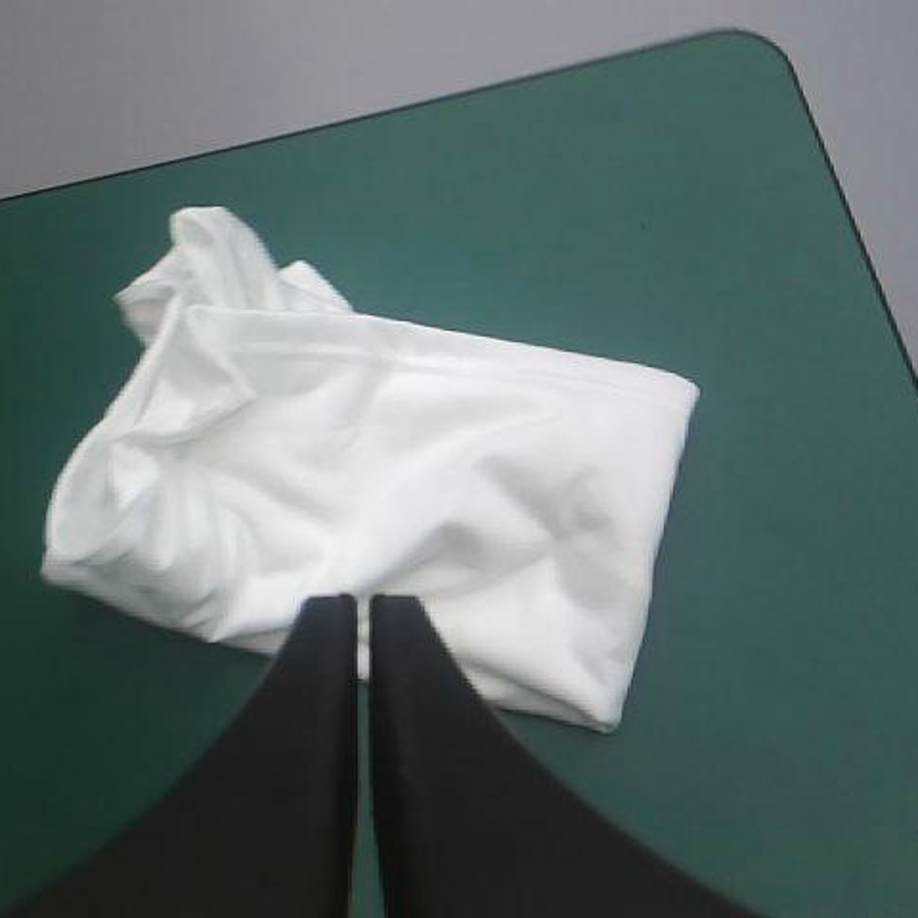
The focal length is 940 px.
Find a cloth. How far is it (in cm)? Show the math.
Pixel: (295, 448)
Opposite edges: (119, 394), (652, 566)
Apparent span = sqrt((652 - 119)**2 + (566 - 394)**2) = 560 px
Physical span ~ 26.3 cm
Distance = focal length * physical span / apparent span = 940 * 26.3 / 560 = 44.1 cm
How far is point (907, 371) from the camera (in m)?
0.412
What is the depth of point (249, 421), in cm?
45.2
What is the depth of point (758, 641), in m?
0.386
